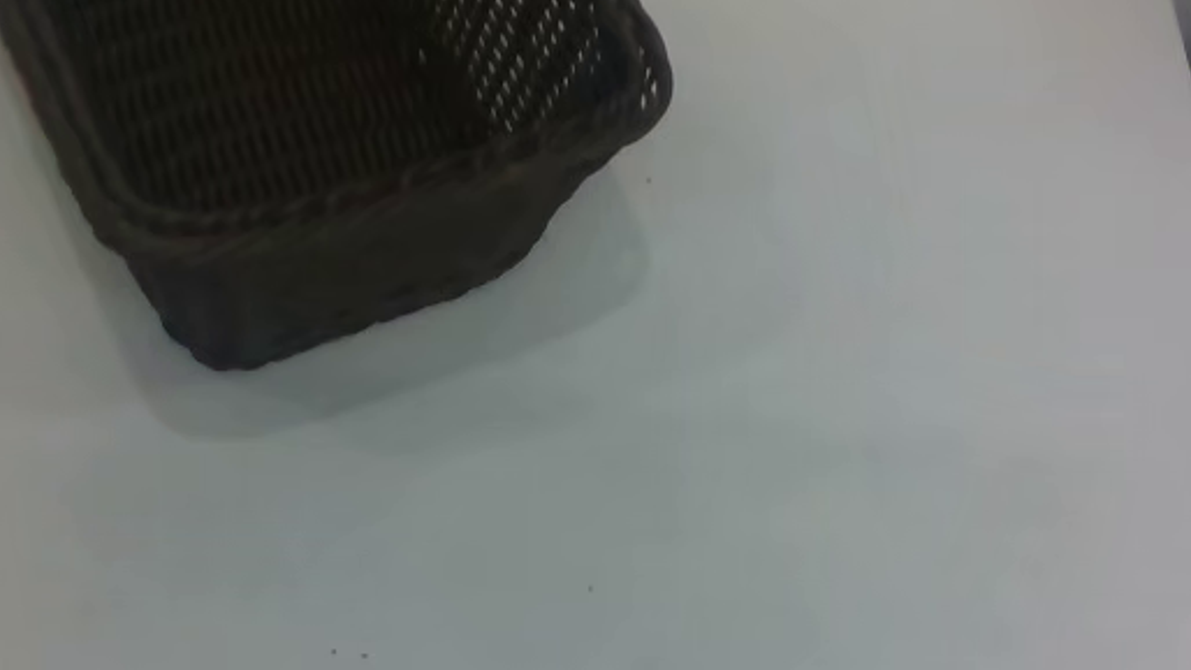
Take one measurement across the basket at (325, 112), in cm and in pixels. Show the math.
Actual size ≈ 18.5 cm
Edges: (47, 133), (645, 133)
Apparent size = 645 − 47 = 598 px
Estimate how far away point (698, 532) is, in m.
0.488
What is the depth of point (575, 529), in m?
0.485
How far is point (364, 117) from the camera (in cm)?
55.9
